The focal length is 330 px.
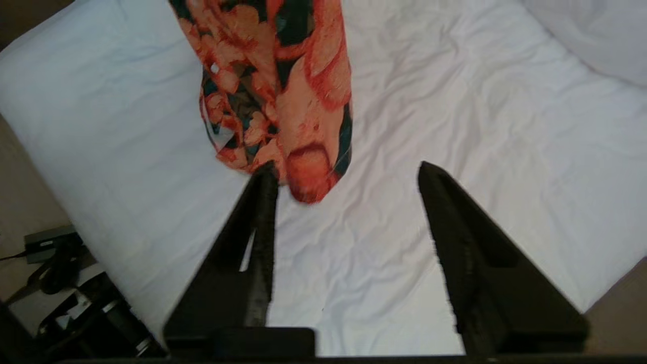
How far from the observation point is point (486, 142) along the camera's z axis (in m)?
0.684

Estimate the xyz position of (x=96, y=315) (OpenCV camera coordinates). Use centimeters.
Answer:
(-70.7, 41.7, 100.8)

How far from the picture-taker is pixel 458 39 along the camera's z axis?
720 mm

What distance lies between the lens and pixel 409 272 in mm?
638

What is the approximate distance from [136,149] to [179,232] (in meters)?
0.194

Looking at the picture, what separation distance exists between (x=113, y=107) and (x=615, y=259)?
108.7 centimetres

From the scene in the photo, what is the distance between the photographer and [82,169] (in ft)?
2.167

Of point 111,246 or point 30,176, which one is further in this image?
point 30,176

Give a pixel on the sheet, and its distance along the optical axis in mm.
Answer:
(454,127), 688 mm

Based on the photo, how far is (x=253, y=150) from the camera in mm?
620

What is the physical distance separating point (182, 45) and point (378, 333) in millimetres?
716

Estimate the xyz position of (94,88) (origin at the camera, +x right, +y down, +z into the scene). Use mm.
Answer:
(-483, -197, 685)

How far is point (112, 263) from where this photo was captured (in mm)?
648

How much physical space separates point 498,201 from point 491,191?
25 millimetres

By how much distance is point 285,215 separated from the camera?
0.651 metres

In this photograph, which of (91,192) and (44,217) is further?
(44,217)

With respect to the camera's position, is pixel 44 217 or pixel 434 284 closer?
pixel 434 284

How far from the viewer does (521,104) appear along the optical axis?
701mm
